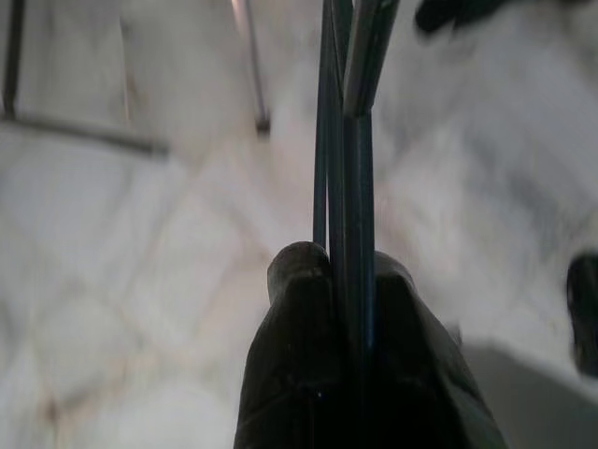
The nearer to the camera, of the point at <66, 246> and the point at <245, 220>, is the point at <245, 220>.
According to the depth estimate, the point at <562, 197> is 597 millimeters from the camera.
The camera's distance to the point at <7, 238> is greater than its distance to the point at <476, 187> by 188 millimeters.
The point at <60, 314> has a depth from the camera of 750 millimeters.
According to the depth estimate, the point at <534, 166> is 607 millimeters from the camera.
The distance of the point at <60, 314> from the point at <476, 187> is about 816 millimeters.
